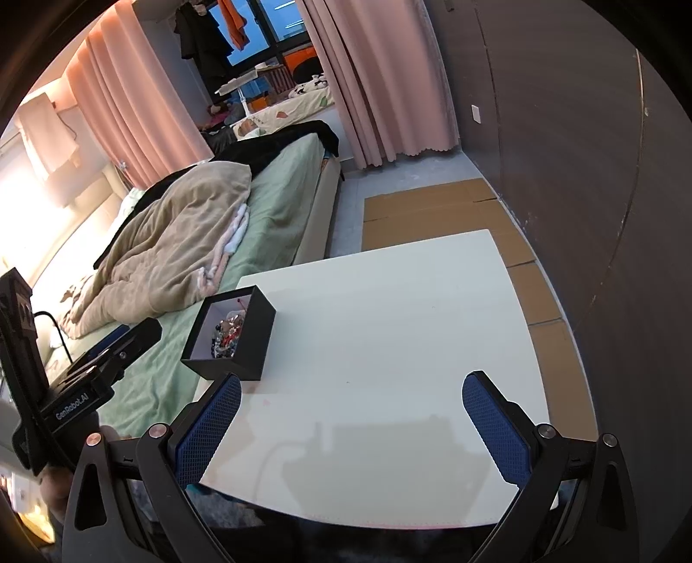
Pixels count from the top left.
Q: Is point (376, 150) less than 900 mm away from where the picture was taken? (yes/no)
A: no
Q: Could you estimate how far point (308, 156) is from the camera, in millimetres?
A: 1011 mm
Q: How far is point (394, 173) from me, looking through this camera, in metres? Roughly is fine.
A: 1.52 m
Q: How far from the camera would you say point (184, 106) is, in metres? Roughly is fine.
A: 1.26 m
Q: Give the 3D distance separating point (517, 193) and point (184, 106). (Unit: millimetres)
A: 2122 mm
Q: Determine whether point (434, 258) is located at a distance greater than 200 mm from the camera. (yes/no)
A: yes
